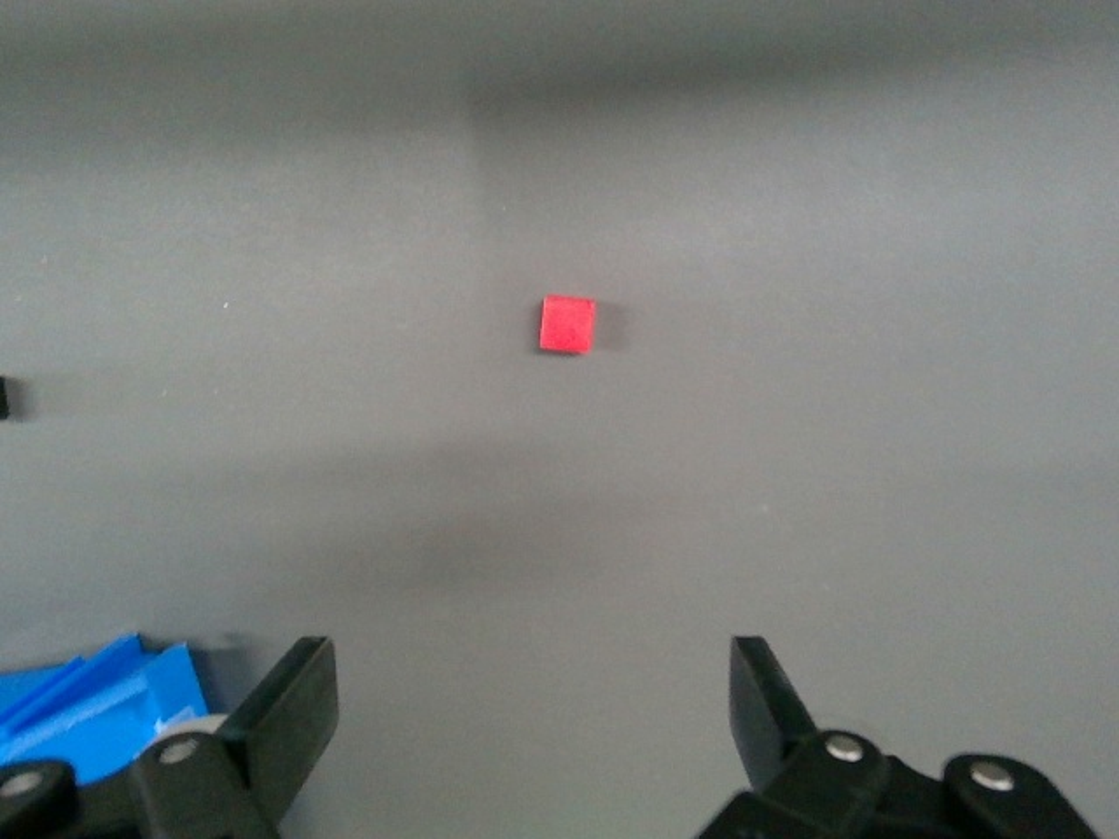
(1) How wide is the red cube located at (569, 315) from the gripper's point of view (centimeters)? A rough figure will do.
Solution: It's about 4 cm across.
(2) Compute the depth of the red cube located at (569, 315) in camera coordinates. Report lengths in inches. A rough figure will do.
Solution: It's 19 in away.
